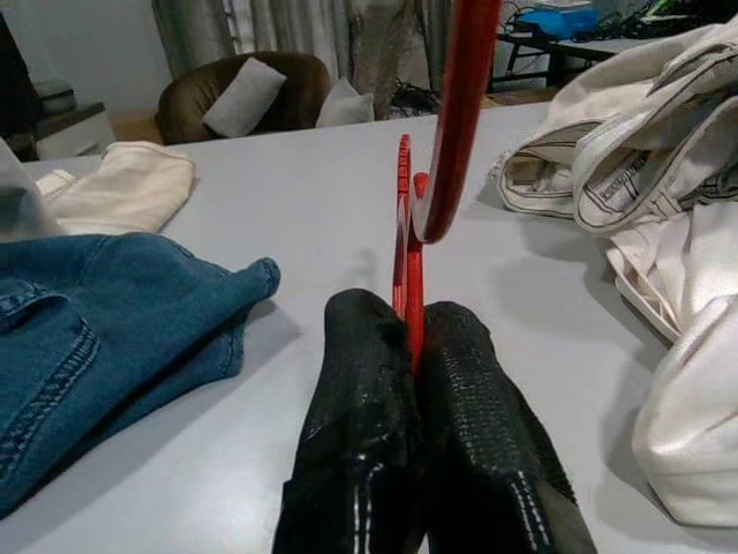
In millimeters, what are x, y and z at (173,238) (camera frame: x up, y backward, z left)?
(31, -437, 184)

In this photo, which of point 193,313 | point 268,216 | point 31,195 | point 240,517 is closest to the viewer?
point 240,517

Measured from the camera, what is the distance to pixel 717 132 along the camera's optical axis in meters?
0.284

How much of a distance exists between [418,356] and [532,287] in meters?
0.246

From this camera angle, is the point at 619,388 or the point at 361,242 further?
the point at 361,242

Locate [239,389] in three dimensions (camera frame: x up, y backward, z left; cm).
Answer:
(-6.3, -25.0, 7.0)

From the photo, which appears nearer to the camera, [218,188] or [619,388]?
[619,388]

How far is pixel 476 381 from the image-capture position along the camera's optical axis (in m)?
0.066

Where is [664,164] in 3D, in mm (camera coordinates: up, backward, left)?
(66, -291, -183)

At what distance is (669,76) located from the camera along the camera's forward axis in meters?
0.316

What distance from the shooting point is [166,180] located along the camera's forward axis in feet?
1.765

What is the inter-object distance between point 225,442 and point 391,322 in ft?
0.568

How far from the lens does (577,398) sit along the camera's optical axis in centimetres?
22.0

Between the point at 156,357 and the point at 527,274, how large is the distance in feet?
0.767

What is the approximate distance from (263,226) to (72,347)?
22.9cm

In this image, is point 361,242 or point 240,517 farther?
point 361,242

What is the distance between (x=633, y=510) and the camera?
171 mm

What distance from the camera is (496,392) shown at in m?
0.064

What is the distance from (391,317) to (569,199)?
0.364 metres

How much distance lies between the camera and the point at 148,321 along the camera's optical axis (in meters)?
0.252

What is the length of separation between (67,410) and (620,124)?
1.116 feet

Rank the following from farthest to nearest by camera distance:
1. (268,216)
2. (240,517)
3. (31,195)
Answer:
(268,216)
(31,195)
(240,517)

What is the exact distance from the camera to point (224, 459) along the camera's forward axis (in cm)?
21.1
